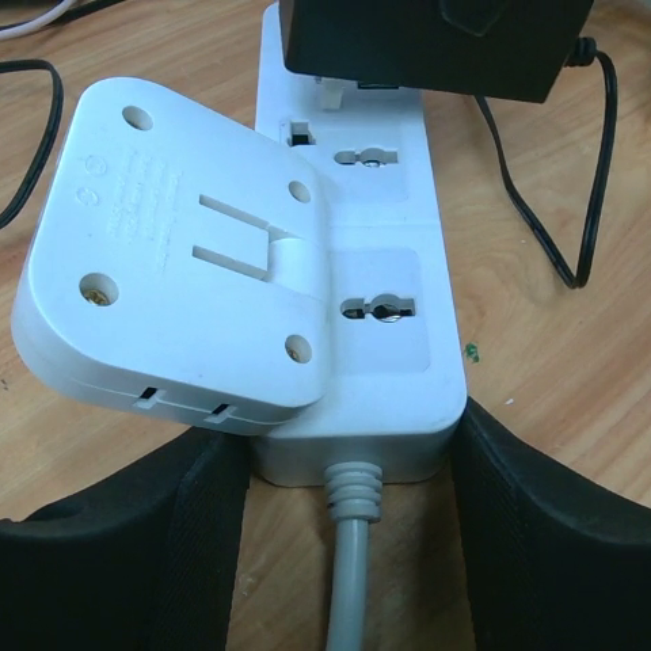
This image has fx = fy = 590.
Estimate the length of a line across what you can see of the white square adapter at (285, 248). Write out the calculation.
Actual span ≈ 8.4 cm
Edges: (59, 157), (454, 317)
Apparent span = √((454 − 59)² + (317 − 157)²) = 426 px
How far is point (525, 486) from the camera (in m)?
0.089
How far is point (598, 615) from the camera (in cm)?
6.1
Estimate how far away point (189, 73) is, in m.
0.223
